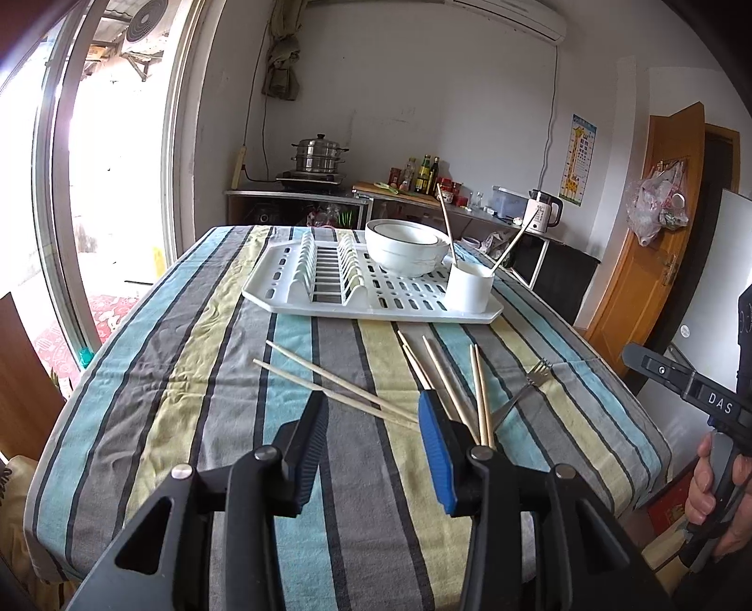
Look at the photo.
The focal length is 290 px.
Left or right: which direction should I push the kettle to widen its gap from the photo's centre line? Return JSON.
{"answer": "right"}
Does a leftward nudge carry the kettle toward the centre or away from the centre of the image? Return JSON.
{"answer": "toward the centre"}
